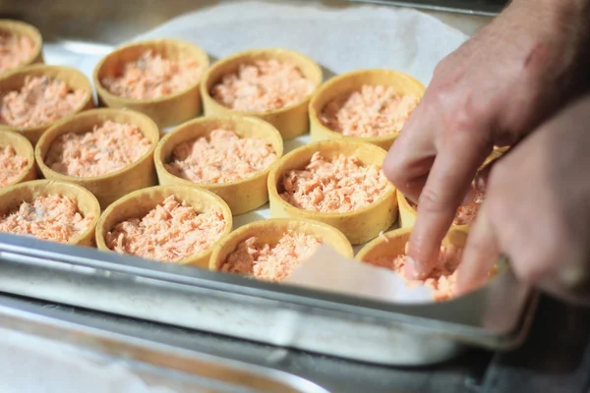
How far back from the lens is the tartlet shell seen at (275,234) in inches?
Roughly 24.1 in.
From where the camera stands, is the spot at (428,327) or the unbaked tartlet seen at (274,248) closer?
The spot at (428,327).
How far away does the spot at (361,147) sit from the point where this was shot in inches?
Roughly 26.3 in.
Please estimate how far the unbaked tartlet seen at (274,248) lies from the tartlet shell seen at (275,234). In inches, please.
Roughly 0.3 in.
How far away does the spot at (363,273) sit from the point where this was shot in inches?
Roughly 21.0 in.
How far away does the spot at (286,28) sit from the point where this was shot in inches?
Roughly 30.7 in.
